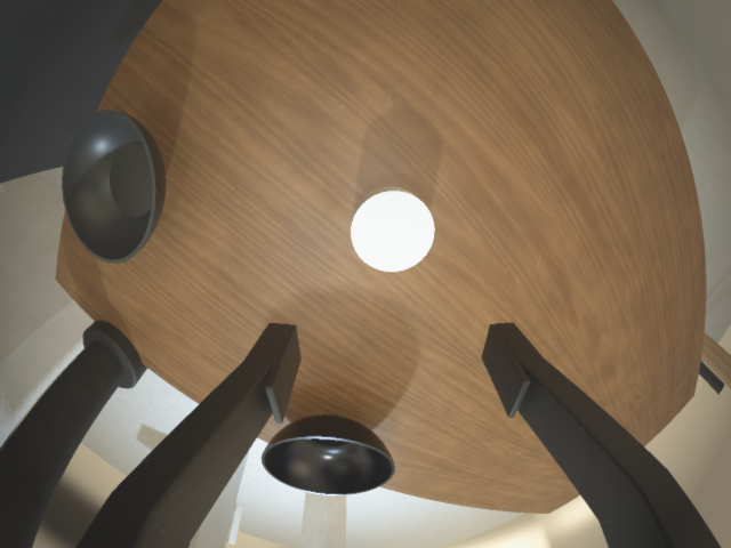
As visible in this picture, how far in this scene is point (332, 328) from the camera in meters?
0.23

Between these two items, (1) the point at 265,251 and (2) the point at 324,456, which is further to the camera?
(2) the point at 324,456

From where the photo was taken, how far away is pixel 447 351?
0.817 feet

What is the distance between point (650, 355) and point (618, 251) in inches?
10.15

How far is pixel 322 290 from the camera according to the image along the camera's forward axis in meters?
0.22

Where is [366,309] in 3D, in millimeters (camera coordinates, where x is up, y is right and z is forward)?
(-28, 0, 228)

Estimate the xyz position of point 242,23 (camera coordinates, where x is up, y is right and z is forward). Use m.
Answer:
(0.174, -0.085, 0.135)

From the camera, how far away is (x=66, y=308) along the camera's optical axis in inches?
27.35

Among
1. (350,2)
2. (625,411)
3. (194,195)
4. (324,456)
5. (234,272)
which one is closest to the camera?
(350,2)

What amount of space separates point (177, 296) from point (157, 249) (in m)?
0.05

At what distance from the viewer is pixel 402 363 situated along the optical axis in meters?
0.25

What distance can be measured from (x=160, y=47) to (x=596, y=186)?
0.38 meters

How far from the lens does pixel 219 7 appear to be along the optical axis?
0.13m

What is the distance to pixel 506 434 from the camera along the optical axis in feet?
1.04

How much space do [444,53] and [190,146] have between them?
7.51 inches

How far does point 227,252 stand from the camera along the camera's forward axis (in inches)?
8.09
